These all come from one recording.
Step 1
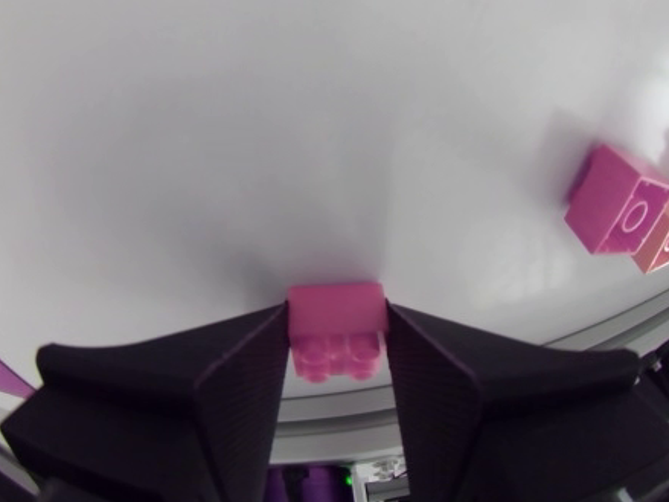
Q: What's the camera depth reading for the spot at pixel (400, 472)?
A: 16.3 centimetres
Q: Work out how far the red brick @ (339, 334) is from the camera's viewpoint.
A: 10.4 centimetres
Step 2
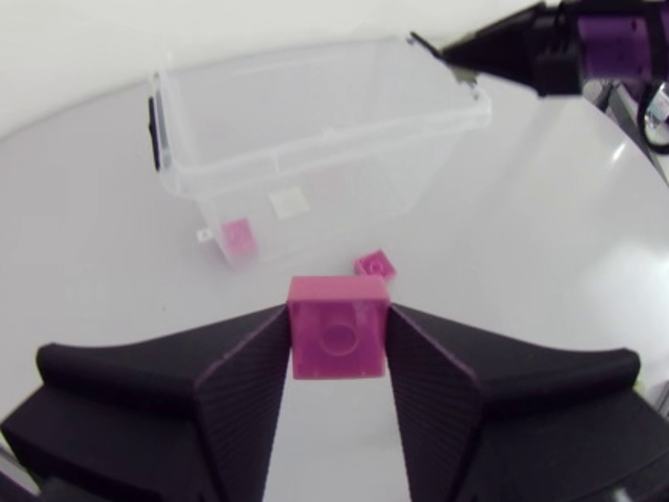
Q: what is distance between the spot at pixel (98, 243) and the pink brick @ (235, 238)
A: 20.0 centimetres
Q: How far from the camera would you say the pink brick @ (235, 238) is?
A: 30.0 centimetres
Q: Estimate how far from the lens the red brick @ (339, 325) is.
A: 10.3 centimetres
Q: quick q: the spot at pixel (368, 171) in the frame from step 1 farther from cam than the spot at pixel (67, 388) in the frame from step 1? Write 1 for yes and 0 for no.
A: 1
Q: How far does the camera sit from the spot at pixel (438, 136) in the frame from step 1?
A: 8.2 centimetres
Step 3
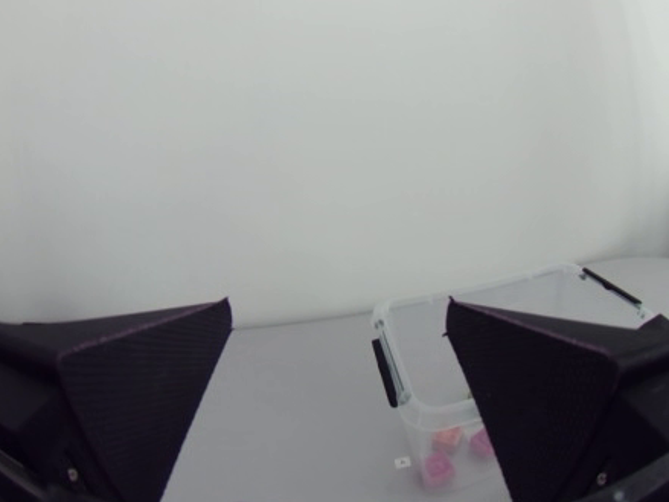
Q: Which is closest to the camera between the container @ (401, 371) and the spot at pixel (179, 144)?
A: The container @ (401, 371)
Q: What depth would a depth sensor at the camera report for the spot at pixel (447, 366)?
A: 40.9 centimetres
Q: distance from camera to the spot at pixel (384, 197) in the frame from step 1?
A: 9.4 centimetres
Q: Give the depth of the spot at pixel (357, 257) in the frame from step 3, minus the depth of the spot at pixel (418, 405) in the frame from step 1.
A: 60.5 centimetres
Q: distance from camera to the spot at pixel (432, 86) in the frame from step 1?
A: 7.3 centimetres
